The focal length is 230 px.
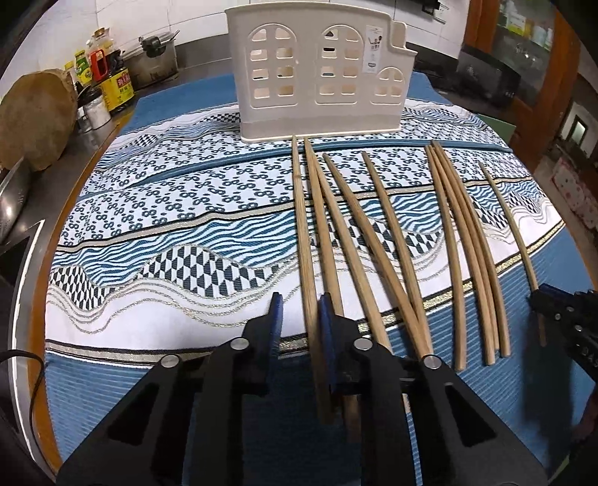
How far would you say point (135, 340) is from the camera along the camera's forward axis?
0.108 metres

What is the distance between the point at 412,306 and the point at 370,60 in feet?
0.703

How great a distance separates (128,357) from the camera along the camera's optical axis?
10.0 cm

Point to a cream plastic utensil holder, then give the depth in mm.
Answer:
(318, 75), 170 mm

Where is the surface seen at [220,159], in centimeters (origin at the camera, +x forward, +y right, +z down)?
(19.8, -7.6, -7.7)

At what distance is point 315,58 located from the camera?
15.5 centimetres

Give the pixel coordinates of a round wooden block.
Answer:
(37, 116)

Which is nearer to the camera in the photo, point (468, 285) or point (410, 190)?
point (468, 285)

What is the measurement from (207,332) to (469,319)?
6.58 inches

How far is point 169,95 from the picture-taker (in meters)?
0.328

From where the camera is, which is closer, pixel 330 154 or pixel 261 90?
pixel 261 90

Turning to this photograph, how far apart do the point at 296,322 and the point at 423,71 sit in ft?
3.258

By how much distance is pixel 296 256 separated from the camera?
0.480ft

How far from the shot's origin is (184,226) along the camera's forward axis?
159mm

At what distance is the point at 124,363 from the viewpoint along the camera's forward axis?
0.098 metres

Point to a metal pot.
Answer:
[157,56]

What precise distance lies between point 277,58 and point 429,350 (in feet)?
0.795

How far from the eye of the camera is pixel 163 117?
0.281m

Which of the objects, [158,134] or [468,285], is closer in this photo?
[468,285]

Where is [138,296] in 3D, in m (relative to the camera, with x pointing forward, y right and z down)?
(0.125, -0.111, 0.037)
